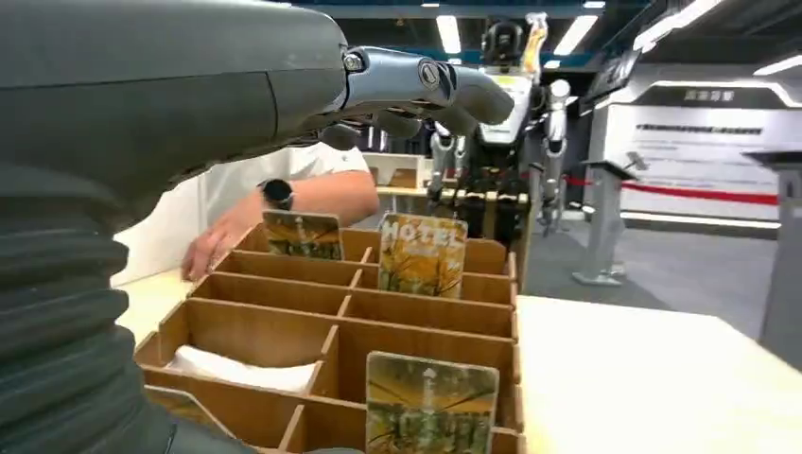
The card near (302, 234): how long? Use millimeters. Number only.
52
